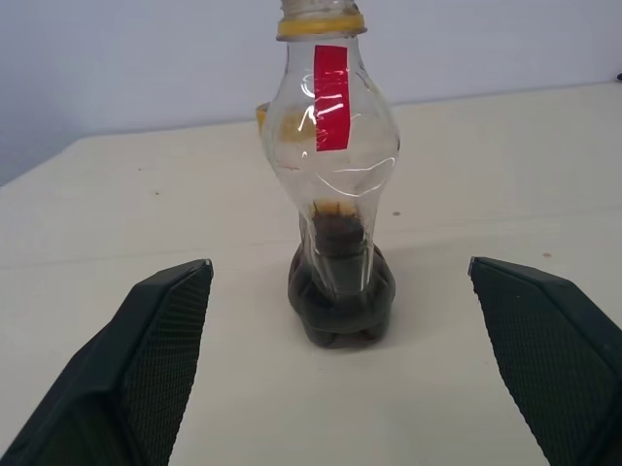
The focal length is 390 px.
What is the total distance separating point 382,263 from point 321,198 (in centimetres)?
6.3

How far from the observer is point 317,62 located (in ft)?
0.460

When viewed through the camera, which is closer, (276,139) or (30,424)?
(30,424)

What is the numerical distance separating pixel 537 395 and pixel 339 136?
0.103 meters

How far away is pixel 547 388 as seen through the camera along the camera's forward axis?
72 millimetres

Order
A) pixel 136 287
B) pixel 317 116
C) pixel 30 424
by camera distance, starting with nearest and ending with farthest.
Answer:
pixel 30 424 → pixel 136 287 → pixel 317 116

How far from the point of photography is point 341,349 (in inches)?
7.77

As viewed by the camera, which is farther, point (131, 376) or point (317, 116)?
point (317, 116)

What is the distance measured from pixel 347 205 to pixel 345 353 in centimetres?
8.2

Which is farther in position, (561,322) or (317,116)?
(317,116)

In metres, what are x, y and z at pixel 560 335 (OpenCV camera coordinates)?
(0.044, 0.019, 0.068)

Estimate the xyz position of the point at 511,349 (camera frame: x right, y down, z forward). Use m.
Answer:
(0.043, 0.026, 0.084)

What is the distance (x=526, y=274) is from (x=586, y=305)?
0.014 meters

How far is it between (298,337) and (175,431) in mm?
134

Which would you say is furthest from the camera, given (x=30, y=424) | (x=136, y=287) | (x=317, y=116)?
(x=317, y=116)

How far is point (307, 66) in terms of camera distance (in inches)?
5.58

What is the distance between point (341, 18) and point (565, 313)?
11.7 cm

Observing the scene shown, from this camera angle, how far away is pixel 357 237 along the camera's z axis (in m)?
0.163

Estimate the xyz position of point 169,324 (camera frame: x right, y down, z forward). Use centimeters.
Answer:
(-2.7, 1.8, 7.3)

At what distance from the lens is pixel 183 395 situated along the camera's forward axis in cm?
8.0

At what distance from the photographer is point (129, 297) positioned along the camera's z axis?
0.242ft

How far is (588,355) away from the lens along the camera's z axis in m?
0.062

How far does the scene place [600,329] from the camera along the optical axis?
6.4cm
